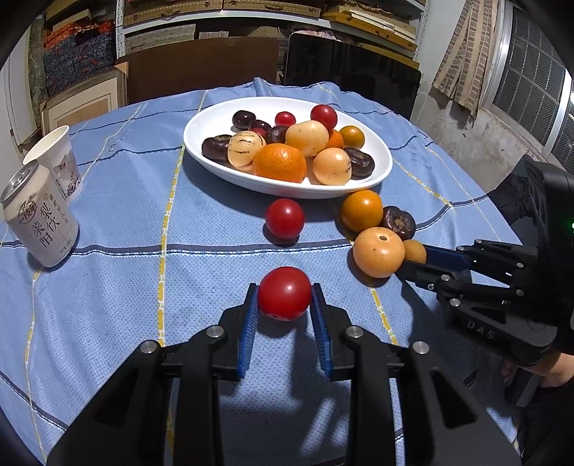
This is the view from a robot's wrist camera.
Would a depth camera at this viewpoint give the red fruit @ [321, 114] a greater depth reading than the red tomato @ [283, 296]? Yes.
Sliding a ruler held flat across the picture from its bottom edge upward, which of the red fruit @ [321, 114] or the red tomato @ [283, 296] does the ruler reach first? The red tomato.
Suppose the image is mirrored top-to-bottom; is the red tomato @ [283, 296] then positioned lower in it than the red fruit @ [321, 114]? No.
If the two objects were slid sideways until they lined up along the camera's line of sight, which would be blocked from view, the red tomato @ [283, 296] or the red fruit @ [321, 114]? The red fruit.
